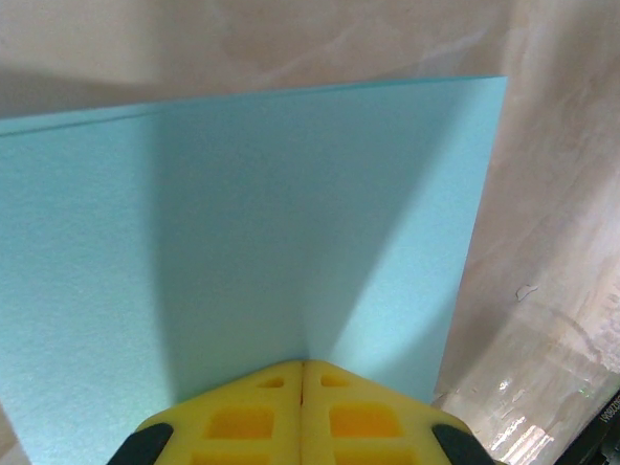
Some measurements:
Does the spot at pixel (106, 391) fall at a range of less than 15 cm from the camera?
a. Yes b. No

a. Yes

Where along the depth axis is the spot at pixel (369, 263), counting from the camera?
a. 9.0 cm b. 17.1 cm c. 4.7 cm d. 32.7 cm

a. 9.0 cm

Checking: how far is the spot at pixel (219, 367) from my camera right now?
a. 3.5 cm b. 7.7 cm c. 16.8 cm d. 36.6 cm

b. 7.7 cm

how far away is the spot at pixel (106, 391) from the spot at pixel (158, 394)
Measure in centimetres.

0.9 cm.

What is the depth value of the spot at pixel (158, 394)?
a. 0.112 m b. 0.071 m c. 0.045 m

b. 0.071 m

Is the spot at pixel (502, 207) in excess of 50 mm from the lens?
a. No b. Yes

b. Yes

